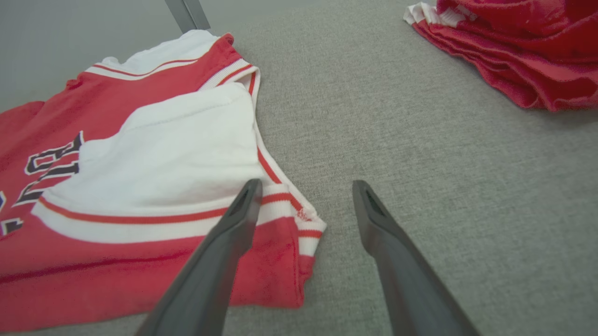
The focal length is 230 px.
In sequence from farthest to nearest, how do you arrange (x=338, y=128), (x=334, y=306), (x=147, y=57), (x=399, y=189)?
(x=147, y=57) > (x=338, y=128) > (x=399, y=189) > (x=334, y=306)

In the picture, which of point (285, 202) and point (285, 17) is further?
point (285, 17)

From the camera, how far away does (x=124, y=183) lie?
135mm

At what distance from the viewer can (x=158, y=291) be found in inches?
4.02

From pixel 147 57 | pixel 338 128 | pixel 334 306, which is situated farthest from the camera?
pixel 147 57

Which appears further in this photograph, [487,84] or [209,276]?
[487,84]

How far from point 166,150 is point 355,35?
0.191 metres

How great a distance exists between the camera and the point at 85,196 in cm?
13.5

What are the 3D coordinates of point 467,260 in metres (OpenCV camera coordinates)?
(0.072, 0.040, 0.095)

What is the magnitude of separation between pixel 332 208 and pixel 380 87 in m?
0.099

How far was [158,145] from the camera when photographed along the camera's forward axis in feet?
0.490

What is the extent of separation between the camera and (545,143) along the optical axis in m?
0.116

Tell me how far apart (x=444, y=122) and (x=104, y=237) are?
7.84 inches

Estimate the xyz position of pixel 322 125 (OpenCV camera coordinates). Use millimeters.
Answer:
(16, -26, 150)

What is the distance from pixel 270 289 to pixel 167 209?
2.74 inches

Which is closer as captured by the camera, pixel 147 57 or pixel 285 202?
pixel 285 202

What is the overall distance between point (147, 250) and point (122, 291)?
0.020 metres

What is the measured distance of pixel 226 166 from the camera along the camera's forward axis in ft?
0.422

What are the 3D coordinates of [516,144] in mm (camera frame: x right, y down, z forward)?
(118, -11, 120)

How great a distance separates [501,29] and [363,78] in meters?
0.101

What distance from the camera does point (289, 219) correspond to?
0.110 metres

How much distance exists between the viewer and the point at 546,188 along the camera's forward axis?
4.06 inches

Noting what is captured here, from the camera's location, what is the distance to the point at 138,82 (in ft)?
0.702
